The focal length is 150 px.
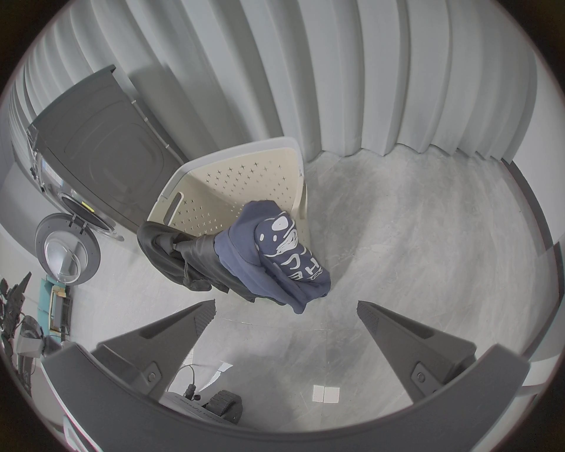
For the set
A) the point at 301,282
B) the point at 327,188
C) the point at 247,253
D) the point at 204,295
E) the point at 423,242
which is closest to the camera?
the point at 247,253

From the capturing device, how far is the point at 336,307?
0.416m

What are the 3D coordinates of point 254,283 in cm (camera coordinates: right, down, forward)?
(-4.0, 8.3, 20.8)

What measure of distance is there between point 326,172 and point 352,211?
262mm

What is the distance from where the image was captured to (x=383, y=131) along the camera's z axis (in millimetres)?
557

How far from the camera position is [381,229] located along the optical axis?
503 millimetres

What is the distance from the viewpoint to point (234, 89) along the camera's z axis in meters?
0.474

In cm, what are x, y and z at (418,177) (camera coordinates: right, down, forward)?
(64.9, -23.2, 56.6)

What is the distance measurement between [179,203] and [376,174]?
0.809m

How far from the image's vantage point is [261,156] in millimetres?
357

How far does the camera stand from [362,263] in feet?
1.520

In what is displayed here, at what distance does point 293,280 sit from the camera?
0.812ft

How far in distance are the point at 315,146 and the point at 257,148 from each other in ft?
1.567

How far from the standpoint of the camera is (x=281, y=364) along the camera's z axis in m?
0.364

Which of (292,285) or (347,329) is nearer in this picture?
(292,285)

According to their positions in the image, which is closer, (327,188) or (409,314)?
(409,314)

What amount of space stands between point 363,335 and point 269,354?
289 mm

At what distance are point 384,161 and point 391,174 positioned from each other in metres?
0.100

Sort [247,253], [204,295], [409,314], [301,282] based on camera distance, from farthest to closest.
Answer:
[204,295]
[409,314]
[301,282]
[247,253]

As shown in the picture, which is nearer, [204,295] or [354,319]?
[354,319]

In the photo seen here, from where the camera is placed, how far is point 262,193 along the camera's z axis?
47.5 centimetres

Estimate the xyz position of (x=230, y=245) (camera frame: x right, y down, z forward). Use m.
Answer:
(-0.067, 0.026, 0.189)

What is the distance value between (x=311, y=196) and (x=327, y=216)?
12.6cm
